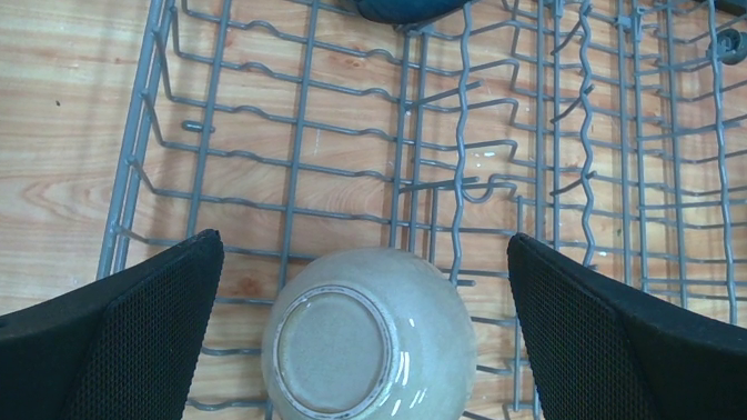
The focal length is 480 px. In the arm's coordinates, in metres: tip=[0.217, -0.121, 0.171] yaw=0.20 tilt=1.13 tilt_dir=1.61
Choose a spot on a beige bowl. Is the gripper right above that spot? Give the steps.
Beige bowl: at (369, 351)
Going straight down, the gripper lands at: (281, 265)
Error right in the picture ~ 0.026 m
Error up in the picture ~ -0.041 m
Picture right, in the arm's axes = (cos(yaw), sin(yaw)) = (cos(0.20), sin(0.20)) = (0.980, 0.199)
Picture up, in the arm's axes = (-sin(yaw), cos(yaw)) = (-0.199, 0.980)
Move = error right * picture right + error up * picture up = 0.026 * (0.980, 0.199) + (-0.041) * (-0.199, 0.980) = (0.034, -0.035) m
Target = tip + move = (0.217, -0.121) + (0.034, -0.035) = (0.251, -0.156) m
Length of the move = sqrt(0.034**2 + (-0.035)**2) = 0.049 m
Lined up (within 0.02 m)? 0.049 >= 0.02, so no
